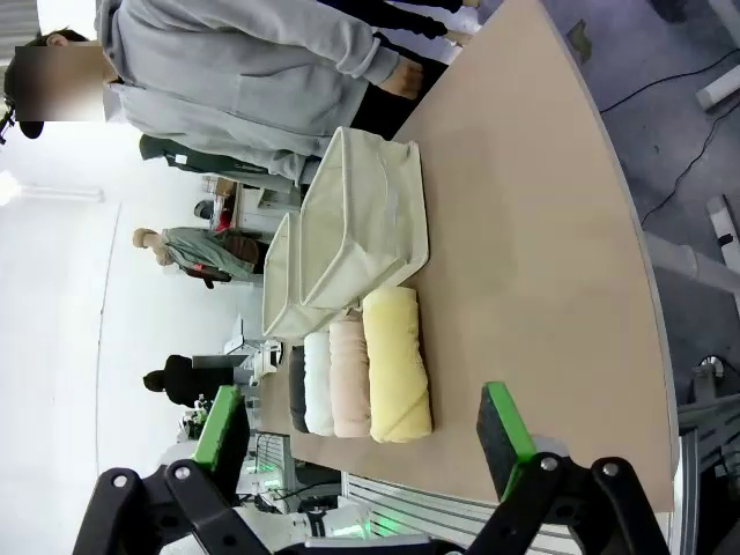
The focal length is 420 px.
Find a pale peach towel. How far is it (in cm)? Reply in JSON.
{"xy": [350, 364], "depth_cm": 70.5}
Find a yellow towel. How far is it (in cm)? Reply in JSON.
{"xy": [399, 393], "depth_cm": 53.3}
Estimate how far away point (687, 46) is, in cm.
85.6
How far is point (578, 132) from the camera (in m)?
0.355
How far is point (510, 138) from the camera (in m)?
0.449
